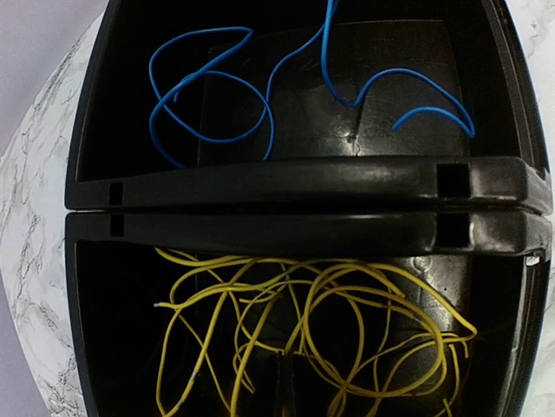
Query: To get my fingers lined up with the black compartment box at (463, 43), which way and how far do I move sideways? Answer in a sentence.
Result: In the left-right direction, the black compartment box at (463, 43) is displaced from the claw by 8.6 cm right.
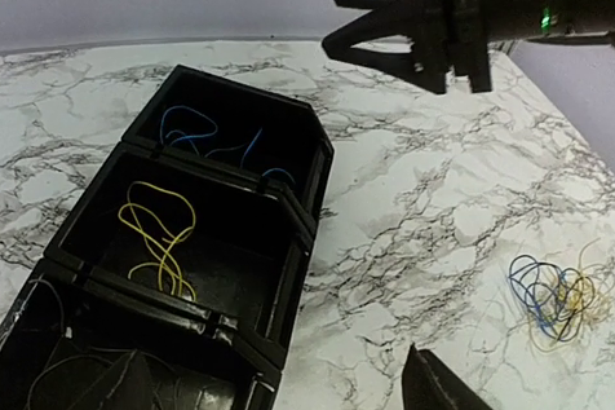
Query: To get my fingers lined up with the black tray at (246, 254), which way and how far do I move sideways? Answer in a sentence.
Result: In the left-right direction, the black tray at (246, 254) is displaced from the claw by 2.5 cm left.
